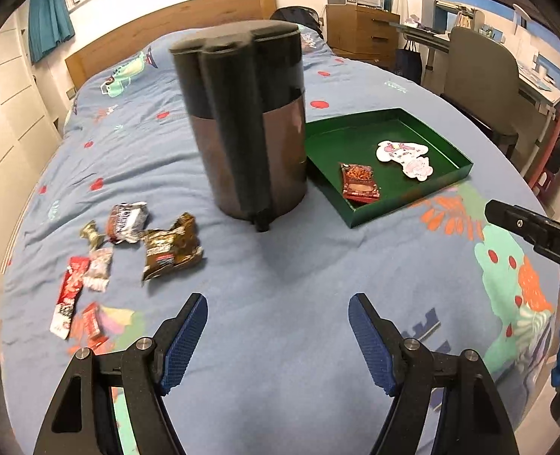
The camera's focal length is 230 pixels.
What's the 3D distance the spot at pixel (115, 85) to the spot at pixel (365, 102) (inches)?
Around 47.4 in.

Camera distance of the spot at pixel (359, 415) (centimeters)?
Around 15.5 cm.

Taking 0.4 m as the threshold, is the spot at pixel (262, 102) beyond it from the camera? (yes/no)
No.

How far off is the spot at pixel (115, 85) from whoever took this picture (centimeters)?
Around 81.4 cm.

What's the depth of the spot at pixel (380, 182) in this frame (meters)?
Around 0.325 m.

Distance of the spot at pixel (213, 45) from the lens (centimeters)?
Around 10.2 cm.

